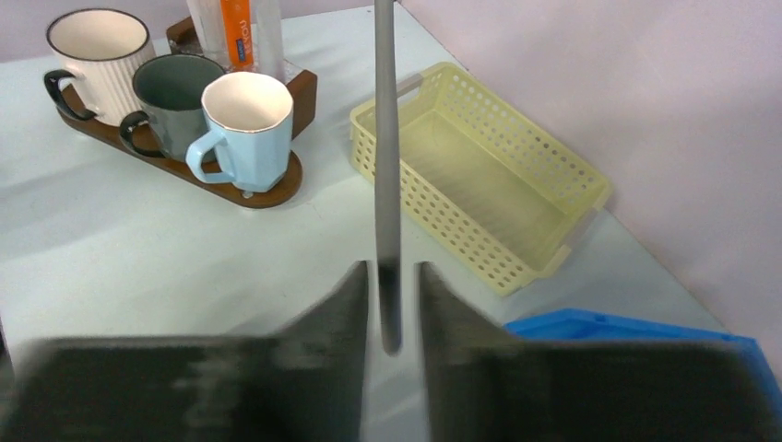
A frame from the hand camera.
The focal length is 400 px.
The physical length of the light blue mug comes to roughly 4.5 inches.
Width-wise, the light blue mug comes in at 3.0 inches.
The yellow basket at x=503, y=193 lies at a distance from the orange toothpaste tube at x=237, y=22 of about 15.9 inches.
